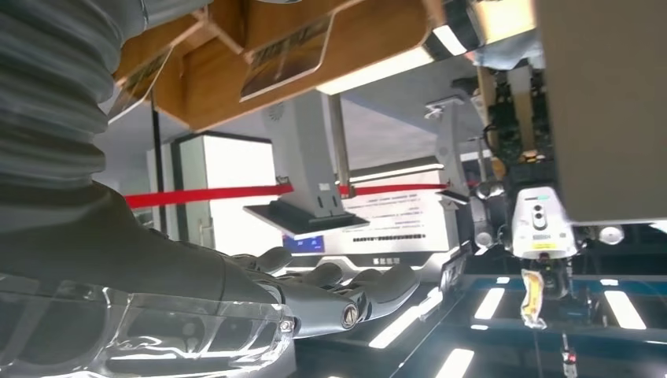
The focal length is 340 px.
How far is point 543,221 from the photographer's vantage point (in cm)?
166.7

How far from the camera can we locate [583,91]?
193mm

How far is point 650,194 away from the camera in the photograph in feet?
0.527

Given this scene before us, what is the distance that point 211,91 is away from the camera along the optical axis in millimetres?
241

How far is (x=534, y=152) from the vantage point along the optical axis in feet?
5.855

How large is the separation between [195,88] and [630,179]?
0.273m

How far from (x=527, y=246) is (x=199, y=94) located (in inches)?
73.84

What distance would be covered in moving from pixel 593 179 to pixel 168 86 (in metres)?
0.275

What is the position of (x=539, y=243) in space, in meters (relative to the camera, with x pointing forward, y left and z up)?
(1.699, -1.043, -0.254)

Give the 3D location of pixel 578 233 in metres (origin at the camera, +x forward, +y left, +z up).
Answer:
(1.666, -1.220, -0.199)

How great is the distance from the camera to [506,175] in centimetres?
181.1

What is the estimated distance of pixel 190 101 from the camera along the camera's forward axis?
0.253 m

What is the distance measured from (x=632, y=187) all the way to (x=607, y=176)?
0.44 inches

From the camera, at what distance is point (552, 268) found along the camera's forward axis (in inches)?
69.36

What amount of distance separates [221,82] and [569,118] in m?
0.221

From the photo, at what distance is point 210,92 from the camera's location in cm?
24.1

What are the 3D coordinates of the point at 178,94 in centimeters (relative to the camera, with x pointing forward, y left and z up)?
(25.2, 11.5, 7.3)
